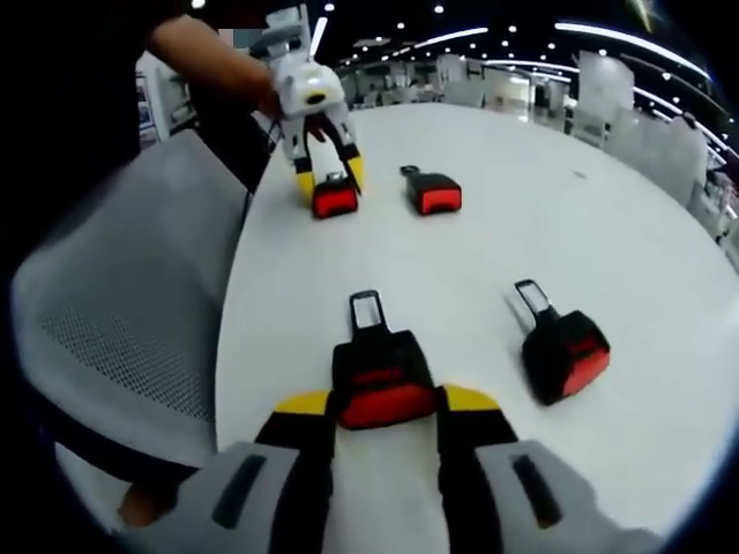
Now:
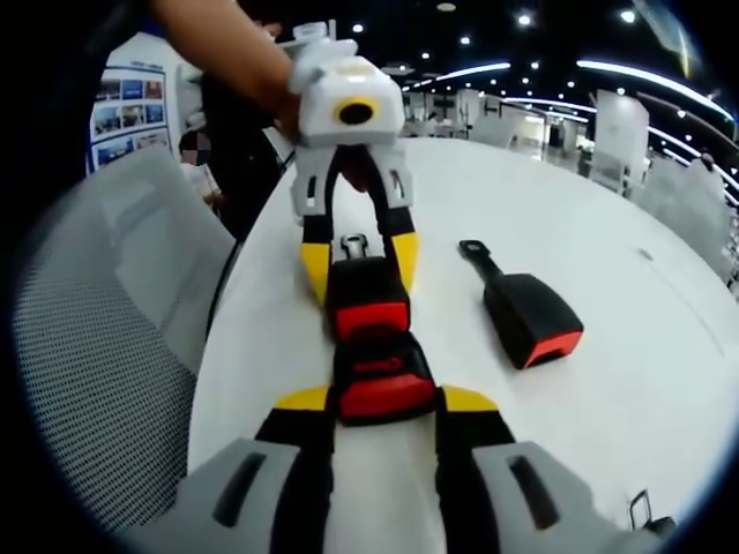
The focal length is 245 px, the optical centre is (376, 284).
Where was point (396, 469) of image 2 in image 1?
[348, 258]
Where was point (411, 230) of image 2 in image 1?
[358, 155]
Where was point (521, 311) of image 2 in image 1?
[420, 185]
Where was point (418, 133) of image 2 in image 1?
[400, 100]
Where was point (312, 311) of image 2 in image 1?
[306, 209]
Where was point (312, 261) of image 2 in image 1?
[303, 183]
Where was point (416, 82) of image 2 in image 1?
[394, 51]
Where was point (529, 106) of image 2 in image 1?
[512, 68]
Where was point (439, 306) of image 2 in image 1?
[381, 197]
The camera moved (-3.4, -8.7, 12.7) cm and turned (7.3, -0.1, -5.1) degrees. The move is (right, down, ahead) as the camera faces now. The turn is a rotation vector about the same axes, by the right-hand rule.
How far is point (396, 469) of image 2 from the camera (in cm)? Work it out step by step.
Same point in image 1: (348, 258)
Lens distortion: too large to triangulate
Depth ≈ 9.3 cm
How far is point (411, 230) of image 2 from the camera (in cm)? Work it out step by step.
Same point in image 1: (358, 155)
Lens distortion: too large to triangulate
Depth ≈ 17.9 cm
